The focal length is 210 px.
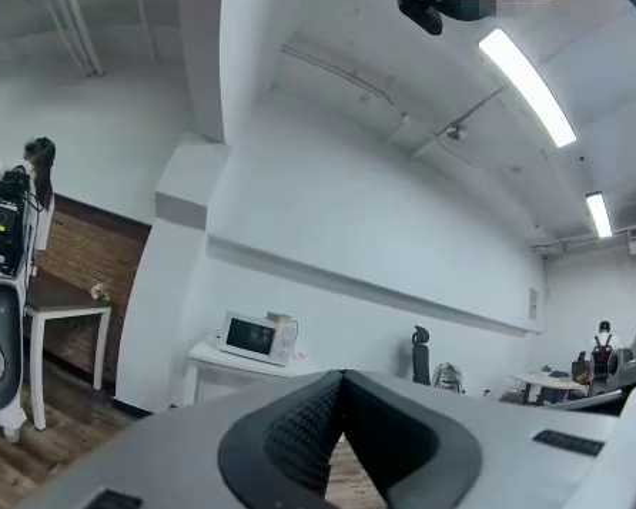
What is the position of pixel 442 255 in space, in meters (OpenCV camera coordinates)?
(1.375, 0.004, 2.149)

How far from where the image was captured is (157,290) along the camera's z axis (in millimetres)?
1330

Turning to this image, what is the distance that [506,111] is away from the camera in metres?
1.44

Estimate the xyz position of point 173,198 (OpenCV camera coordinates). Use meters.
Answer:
(-0.996, -0.388, 1.339)

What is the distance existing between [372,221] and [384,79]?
1.39 metres

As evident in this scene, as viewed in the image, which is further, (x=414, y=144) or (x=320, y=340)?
(x=414, y=144)

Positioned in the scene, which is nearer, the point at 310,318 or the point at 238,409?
the point at 238,409

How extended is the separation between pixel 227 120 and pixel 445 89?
1901mm

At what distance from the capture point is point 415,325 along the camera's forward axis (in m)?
1.87

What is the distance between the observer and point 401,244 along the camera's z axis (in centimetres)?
200.3

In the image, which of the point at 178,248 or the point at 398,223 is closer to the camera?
the point at 178,248

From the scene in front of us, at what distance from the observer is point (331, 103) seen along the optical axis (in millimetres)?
1994

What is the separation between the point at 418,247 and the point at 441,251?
345 millimetres

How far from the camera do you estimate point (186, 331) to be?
148.4cm

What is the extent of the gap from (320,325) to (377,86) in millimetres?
2324

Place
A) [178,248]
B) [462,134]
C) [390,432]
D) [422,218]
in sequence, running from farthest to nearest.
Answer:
[422,218] > [462,134] > [178,248] > [390,432]

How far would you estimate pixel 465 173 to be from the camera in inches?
88.79

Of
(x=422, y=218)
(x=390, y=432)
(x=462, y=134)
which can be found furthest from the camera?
(x=422, y=218)

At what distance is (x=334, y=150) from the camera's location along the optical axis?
77.44 inches

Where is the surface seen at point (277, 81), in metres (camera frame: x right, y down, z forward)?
(-0.443, -1.761, 1.885)

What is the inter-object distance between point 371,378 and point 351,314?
74.11 inches

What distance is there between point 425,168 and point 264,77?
198.0 centimetres

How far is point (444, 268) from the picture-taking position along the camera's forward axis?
212.5 cm
